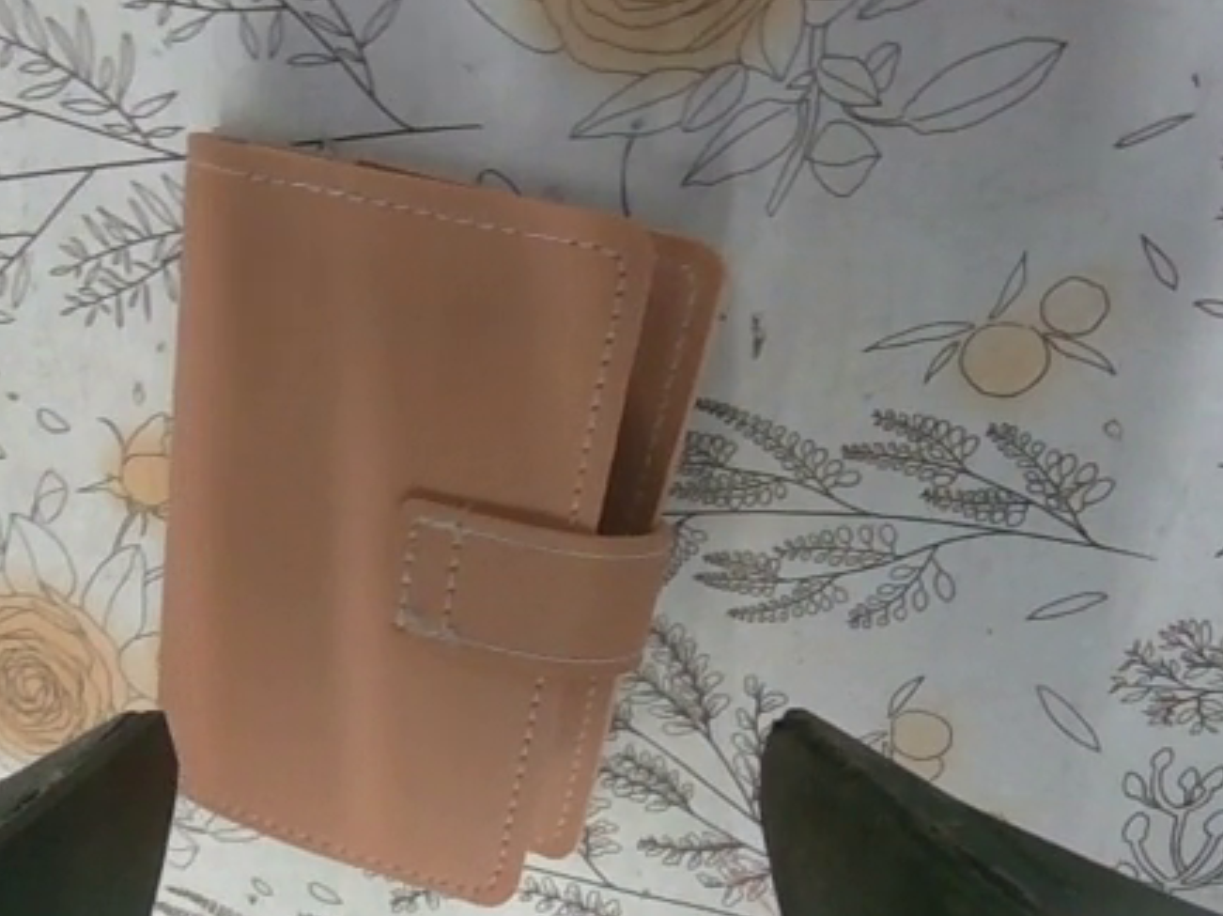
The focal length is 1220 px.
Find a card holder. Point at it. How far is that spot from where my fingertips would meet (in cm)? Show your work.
Where the fingertips would meet: at (461, 739), depth ≈ 14.9 cm
Card holder: at (443, 333), depth ≈ 16.0 cm
Ahead = object depth - fingertip depth = 16.0 - 14.9 = 1.1 cm
Right of the fingertips ≈ -0.2 cm
Down from the fingertips ≈ -5.2 cm
Straight-line distance = sqrt(ahead^2 + right^2 + down^2) = sqrt(1.1^2 + (-0.2)^2 + (-5.2)^2) = 5.3 cm
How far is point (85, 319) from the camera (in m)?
0.20
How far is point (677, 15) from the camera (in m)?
0.17
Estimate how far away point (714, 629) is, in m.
0.20
